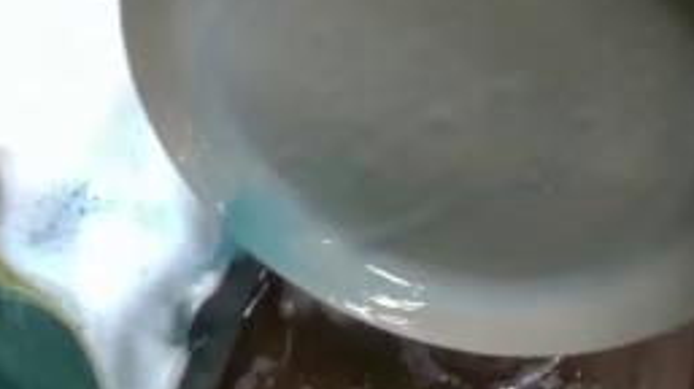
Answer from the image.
Depth estimate for the soapy tray at (44,36), please. Use a full sentence.

In this image, the depth of the soapy tray at (44,36) is roughly 360mm.

Quick one: the point at (71,6) nearer the lens than the point at (438,306)?

No.

Tell me which of the point at (633,384) and the point at (28,244) sits nearer to the lens. Use a full sentence.

Looking at the point at (633,384) and the point at (28,244), the camera sits closer to the point at (28,244).

Is distance camera to the point at (90,93) smaller than 290mm?

No.

distance from camera to the point at (387,33)? Use a full sentence.

The estimated depth of the point at (387,33) from the camera is 240mm.

In this photo, does the point at (452,174) lie less than 600mm from the point the shot was taken from?

Yes.

